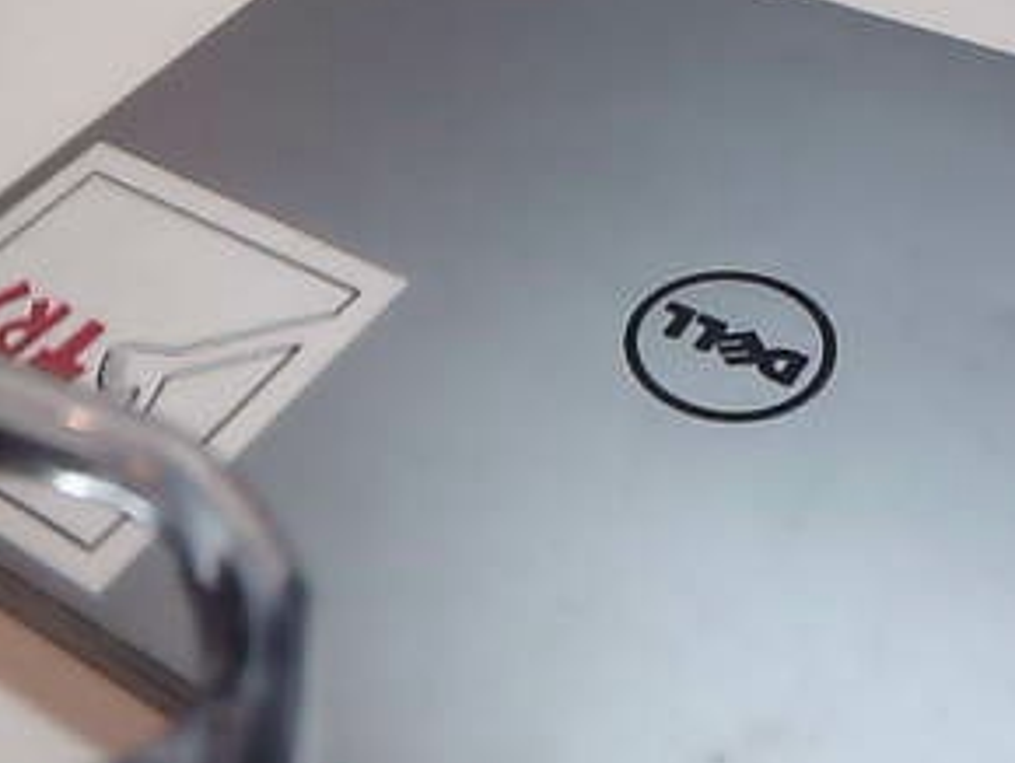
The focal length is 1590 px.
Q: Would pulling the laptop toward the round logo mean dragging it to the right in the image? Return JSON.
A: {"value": "no"}
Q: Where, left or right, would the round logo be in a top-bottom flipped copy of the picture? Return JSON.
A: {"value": "right"}
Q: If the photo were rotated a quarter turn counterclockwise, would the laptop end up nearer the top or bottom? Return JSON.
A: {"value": "top"}
